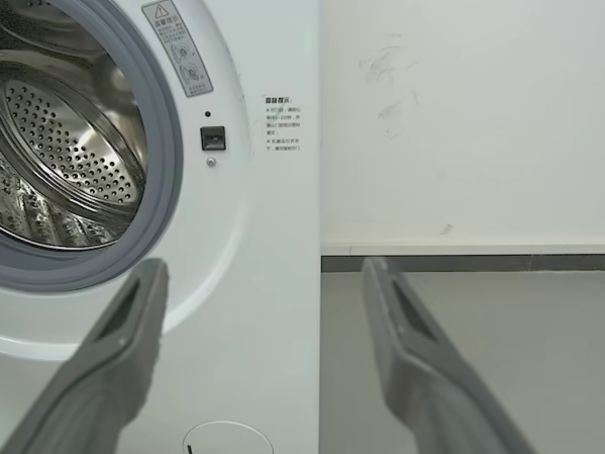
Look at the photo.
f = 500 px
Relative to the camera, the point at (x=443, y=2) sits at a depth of 93.1cm.
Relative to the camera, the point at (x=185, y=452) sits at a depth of 60.6cm.
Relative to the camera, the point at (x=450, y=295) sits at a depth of 108.0cm.
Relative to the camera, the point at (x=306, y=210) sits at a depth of 46.2cm.
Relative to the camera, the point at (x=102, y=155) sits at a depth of 84.3cm.
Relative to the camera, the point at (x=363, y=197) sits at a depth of 109.3cm.
